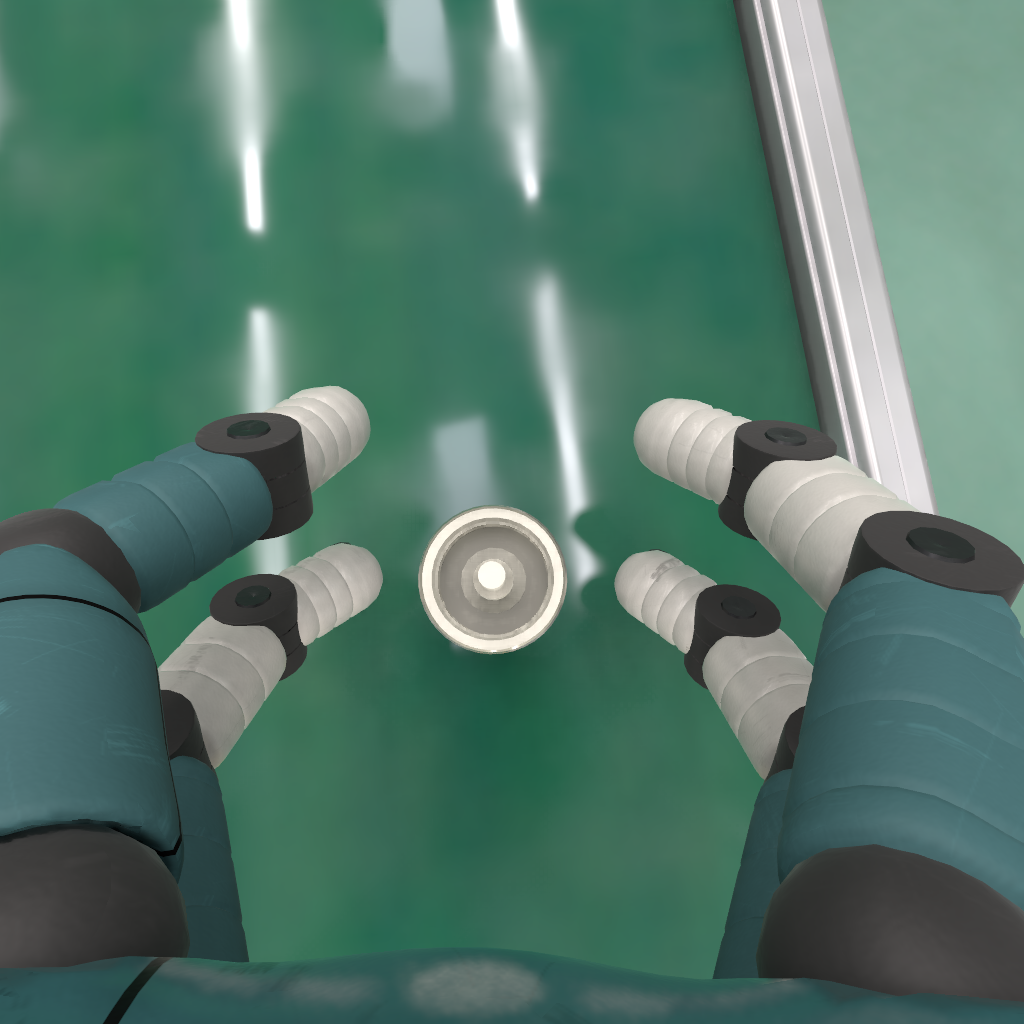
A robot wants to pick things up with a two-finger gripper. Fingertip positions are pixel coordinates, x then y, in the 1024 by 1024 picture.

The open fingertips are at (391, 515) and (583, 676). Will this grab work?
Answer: Yes

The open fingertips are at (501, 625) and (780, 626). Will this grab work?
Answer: No

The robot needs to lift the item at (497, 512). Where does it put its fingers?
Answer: [[397, 623], [590, 545]]

